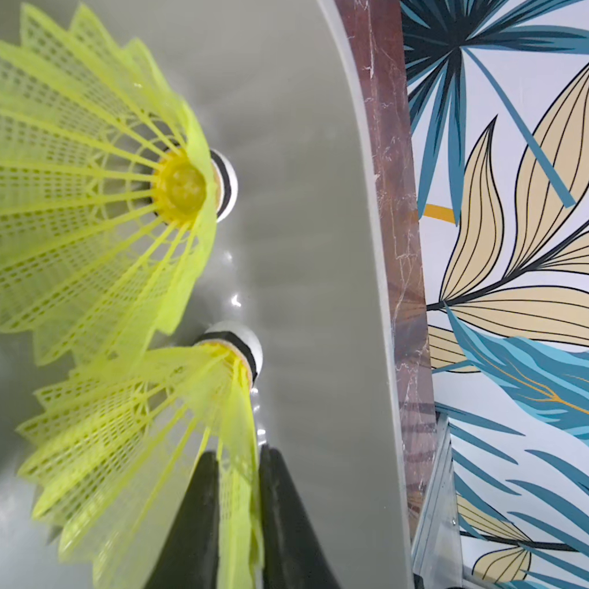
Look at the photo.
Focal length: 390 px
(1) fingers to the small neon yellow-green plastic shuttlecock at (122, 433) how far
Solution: Distance is 4.3 centimeters.
